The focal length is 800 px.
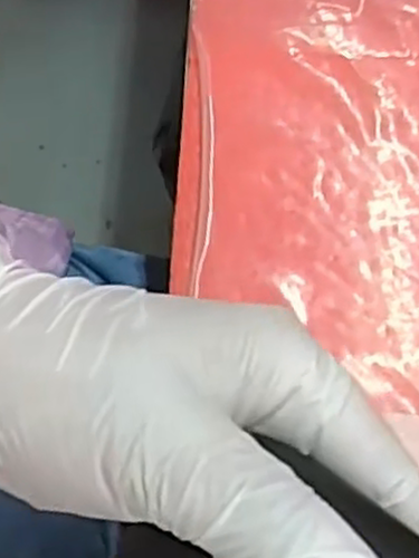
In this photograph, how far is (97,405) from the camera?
0.550 ft

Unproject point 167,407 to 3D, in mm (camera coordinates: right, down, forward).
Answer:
(-9, 26, 166)

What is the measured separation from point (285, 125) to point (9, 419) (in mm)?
194

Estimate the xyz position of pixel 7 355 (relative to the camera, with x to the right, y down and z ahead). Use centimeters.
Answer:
(-4.4, 1.6, 17.8)

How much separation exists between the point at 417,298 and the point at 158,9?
3.689 feet

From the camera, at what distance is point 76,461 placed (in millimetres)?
168

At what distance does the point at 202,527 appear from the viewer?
15.9 centimetres

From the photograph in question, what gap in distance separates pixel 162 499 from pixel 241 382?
0.03 m

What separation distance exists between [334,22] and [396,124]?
57mm

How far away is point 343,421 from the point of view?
18.6 centimetres

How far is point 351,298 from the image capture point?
30.2cm

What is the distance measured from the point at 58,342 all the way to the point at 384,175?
0.602 ft

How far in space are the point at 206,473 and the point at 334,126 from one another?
0.655 feet

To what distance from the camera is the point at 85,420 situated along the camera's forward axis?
16.7 cm

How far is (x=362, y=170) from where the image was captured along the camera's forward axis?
320 millimetres

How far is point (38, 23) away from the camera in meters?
1.37

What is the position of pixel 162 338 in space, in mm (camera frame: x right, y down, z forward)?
(-10, 13, 178)

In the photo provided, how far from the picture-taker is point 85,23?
4.438ft
